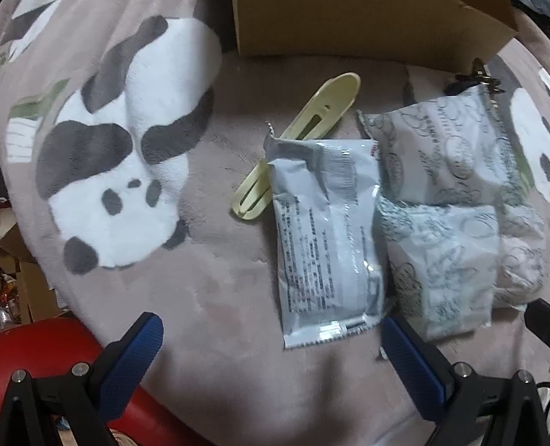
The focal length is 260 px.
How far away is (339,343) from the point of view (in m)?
0.15

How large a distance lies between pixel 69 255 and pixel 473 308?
0.941 feet

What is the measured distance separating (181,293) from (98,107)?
16.9 cm

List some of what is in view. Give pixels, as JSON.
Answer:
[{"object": "long clip", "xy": [302, 136]}]

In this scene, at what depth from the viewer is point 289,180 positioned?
14.6cm

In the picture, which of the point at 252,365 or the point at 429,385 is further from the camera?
the point at 252,365

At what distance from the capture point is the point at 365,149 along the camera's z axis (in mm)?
150

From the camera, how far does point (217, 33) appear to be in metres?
0.18

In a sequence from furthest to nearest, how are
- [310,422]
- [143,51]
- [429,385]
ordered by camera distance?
1. [143,51]
2. [310,422]
3. [429,385]

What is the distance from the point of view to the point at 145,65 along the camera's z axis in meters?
0.17

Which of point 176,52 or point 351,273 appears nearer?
point 351,273

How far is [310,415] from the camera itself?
14.4cm

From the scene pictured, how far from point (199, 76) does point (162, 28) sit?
0.09 m

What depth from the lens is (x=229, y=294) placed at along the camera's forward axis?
15.7 cm

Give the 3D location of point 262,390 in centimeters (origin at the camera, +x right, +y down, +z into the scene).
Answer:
(-0.8, 11.1, 14.7)

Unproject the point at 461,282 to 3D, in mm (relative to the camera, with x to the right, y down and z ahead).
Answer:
(115, 35, 127)

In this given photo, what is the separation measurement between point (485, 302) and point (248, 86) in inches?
8.93

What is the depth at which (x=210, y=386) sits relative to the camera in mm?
146
